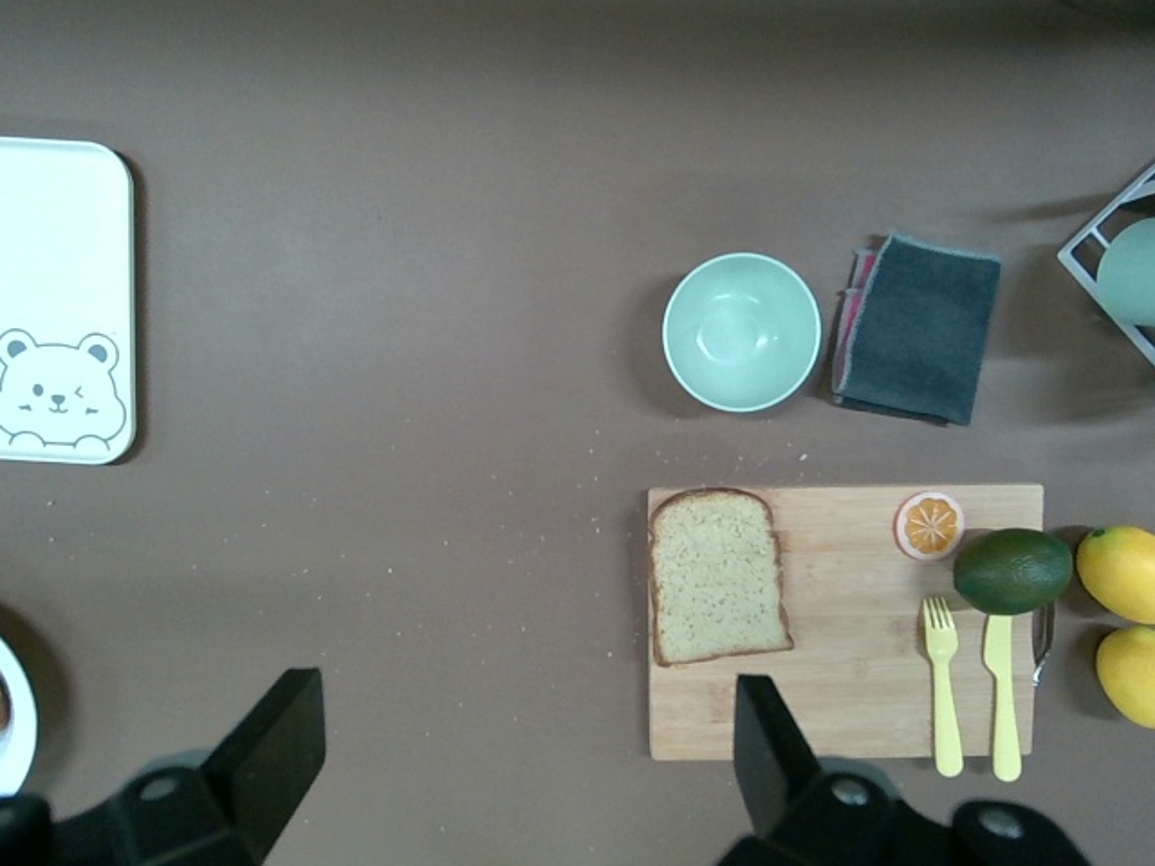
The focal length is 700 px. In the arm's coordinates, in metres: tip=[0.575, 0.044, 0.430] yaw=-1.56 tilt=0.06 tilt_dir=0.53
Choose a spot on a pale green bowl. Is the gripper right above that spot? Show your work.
Pale green bowl: pixel (744, 323)
Spot straight below the gripper: (580, 474)
Gap right in the picture ≈ 0.134 m
Gap up in the picture ≈ 0.123 m
Picture right, in the arm's axes = (cos(yaw), sin(yaw)) = (cos(-1.56), sin(-1.56)) = (0.011, -1.000)
Picture up, in the arm's axes = (-sin(yaw), cos(yaw)) = (1.000, 0.011)
Move = gap right * picture right + gap up * picture up = 0.134 * (0.011, -1.000) + 0.123 * (1.000, 0.011) = (0.124, -0.133) m
Goal = tip + move = (0.575, 0.044) + (0.124, -0.133) = (0.699, -0.089) m
Distance to move = sqrt(0.124^2 + (-0.133)^2) = 0.182 m
Lined up (within 0.02 m)? 0.182 >= 0.02, so no
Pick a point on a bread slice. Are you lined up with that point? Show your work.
Bread slice: pixel (715, 567)
Spot straight below the gripper: (580, 474)
Gap right in the picture ≈ 0.112 m
Gap up in the picture ≈ -0.078 m
Picture right, in the arm's axes = (cos(yaw), sin(yaw)) = (cos(-1.56), sin(-1.56)) = (0.011, -1.000)
Picture up, in the arm's axes = (-sin(yaw), cos(yaw)) = (1.000, 0.011)
Move = gap right * picture right + gap up * picture up = 0.112 * (0.011, -1.000) + (-0.078) * (1.000, 0.011) = (-0.077, -0.113) m
Goal = tip + move = (0.575, 0.044) + (-0.077, -0.113) = (0.498, -0.069) m
Distance to move = sqrt((-0.077)^2 + (-0.113)^2) = 0.137 m
Lined up (within 0.02 m)? 0.137 >= 0.02, so no
